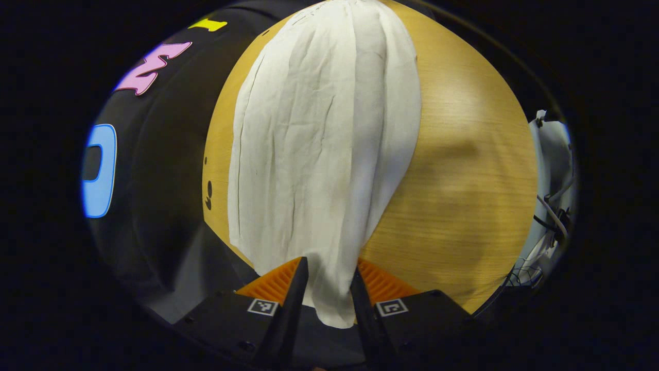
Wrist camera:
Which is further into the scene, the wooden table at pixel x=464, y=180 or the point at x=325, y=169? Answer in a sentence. The more distant is the point at x=325, y=169.
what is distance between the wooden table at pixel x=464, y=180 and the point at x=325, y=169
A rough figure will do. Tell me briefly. 4 inches
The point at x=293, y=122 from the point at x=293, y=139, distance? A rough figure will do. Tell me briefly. Around 1 inch.
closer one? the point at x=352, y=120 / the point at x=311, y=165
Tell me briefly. Closer: the point at x=352, y=120
